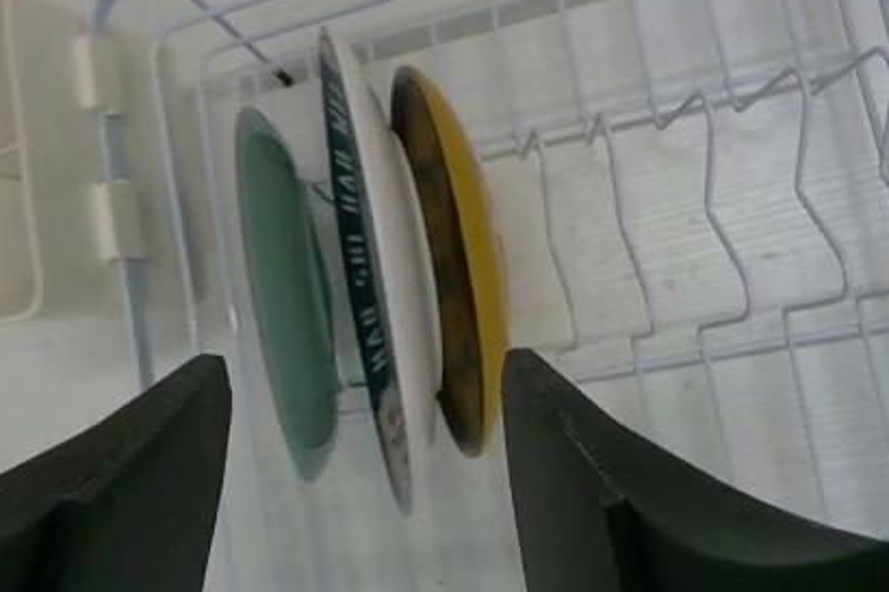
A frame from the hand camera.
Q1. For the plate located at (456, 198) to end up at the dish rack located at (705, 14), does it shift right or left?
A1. right

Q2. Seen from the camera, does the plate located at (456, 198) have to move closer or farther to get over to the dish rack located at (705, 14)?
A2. farther

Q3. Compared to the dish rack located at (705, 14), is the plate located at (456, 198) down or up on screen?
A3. down

